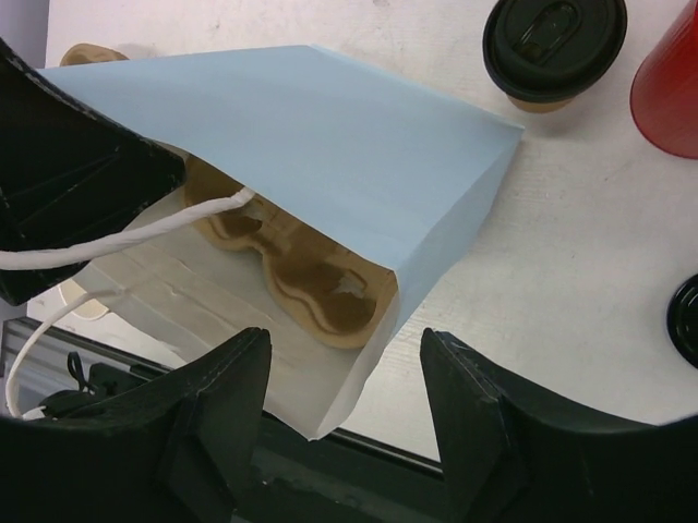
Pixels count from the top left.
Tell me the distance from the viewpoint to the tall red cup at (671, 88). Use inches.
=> about 10.8 in
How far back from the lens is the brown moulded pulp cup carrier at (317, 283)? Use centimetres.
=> about 27.5 cm
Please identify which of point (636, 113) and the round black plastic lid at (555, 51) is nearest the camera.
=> the round black plastic lid at (555, 51)
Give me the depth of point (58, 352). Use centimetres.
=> about 61.2 cm
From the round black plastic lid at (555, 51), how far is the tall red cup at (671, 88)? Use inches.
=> about 3.1 in
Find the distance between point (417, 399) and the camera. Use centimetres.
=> about 42.7 cm
